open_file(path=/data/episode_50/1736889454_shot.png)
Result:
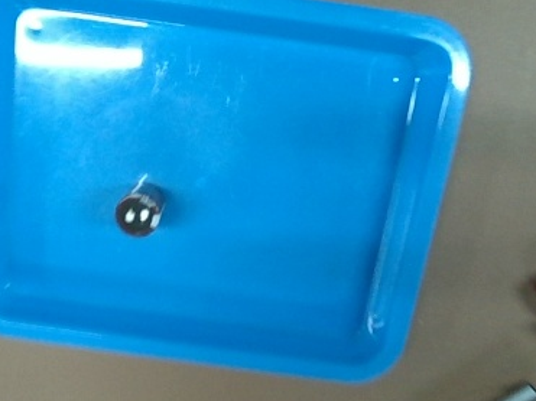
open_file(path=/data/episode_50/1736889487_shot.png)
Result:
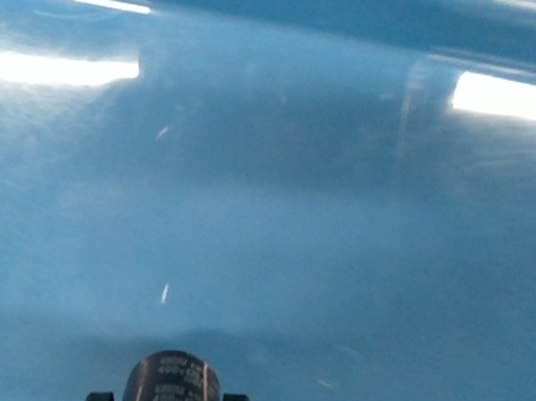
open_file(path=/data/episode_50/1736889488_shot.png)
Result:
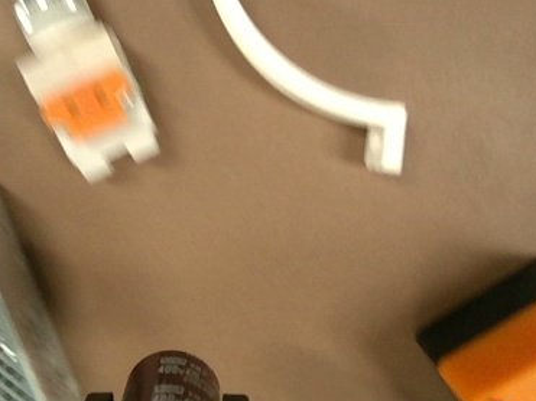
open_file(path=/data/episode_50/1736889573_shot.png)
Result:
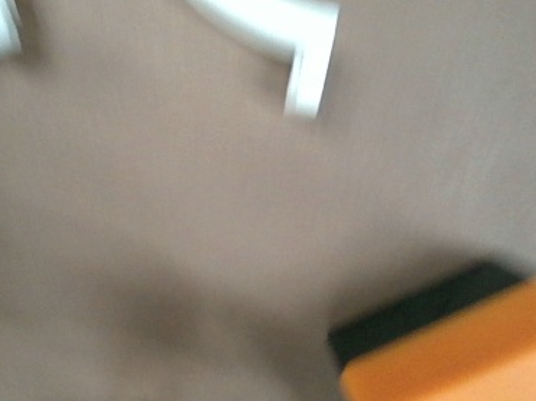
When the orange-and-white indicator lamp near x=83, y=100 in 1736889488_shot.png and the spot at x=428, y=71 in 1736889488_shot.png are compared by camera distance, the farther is the spot at x=428, y=71 in 1736889488_shot.png.
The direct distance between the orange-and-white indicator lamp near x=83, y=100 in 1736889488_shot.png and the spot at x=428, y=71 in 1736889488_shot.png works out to 141mm.
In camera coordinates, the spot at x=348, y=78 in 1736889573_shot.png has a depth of 192mm.
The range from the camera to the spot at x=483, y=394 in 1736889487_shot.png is 210mm.
